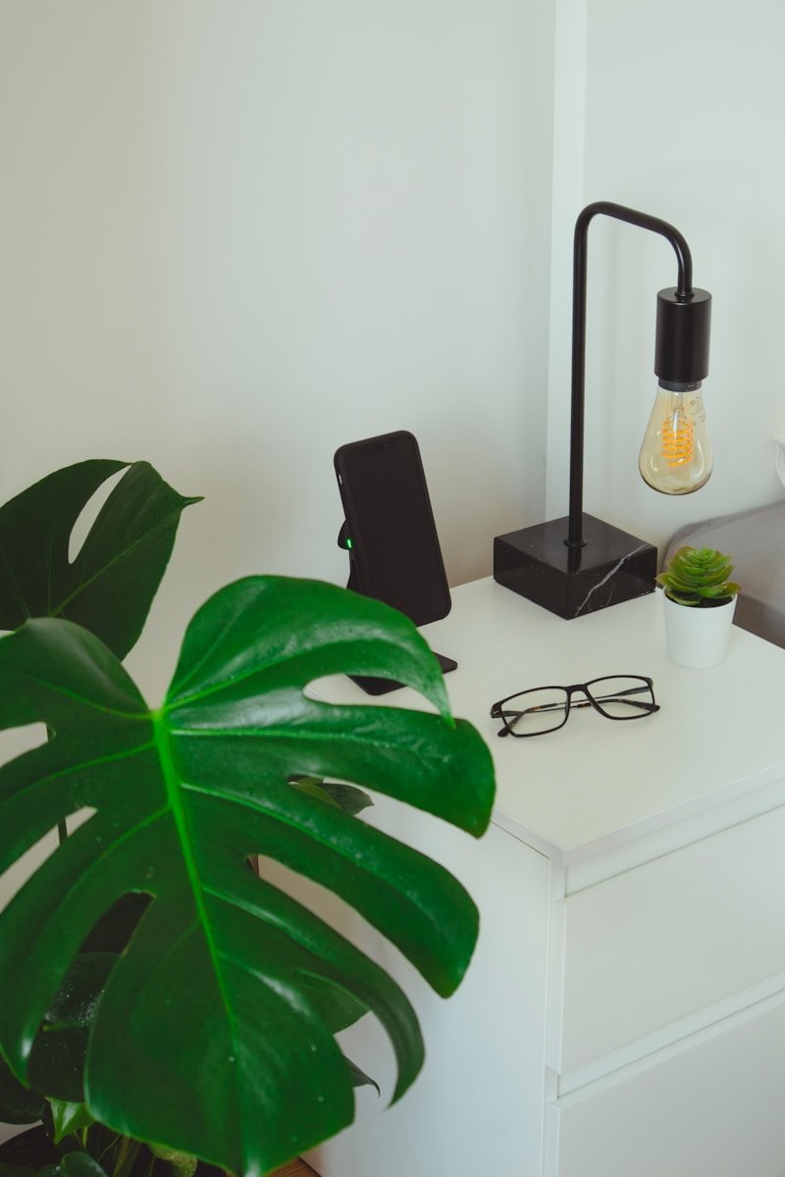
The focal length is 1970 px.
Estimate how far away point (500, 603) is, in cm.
172.9
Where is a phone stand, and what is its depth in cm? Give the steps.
Location: (354, 588)
Edges: (340, 526), (400, 687)
Size in the image = √((400 - 340)² + (687 - 526)²) = 172 px
Real size ≈ 13.9 cm
Distance from the camera = focal length · real size / size in the image = 1970 · 13.9 / 172 = 159.2 cm
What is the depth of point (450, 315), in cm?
175.5
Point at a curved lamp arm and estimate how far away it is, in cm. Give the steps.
Location: (579, 334)
Edges: (567, 546), (633, 210)
Size in the image = √((633 - 567)² + (546 - 210)²) = 342 px
Real size ≈ 28.4 cm
Distance from the camera = focal length · real size / size in the image = 1970 · 28.4 / 342 = 163.6 cm
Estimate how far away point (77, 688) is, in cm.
113.6
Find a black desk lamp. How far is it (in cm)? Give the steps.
Location: (666, 448)
Edges: (571, 614), (684, 240)
Size in the image = √((684 - 571)² + (614 - 240)²) = 391 px
Real size ≈ 33.4 cm
Distance from the camera = focal length · real size / size in the image = 1970 · 33.4 / 391 = 168.3 cm
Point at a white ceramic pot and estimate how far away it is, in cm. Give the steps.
Location: (698, 632)
Edges: (665, 635), (730, 631)
Size in the image = √((730 - 665)² + (635 - 631)²) = 65 px
Real size ≈ 5.2 cm
Distance from the camera = focal length · real size / size in the image = 1970 · 5.2 / 65 = 157.6 cm
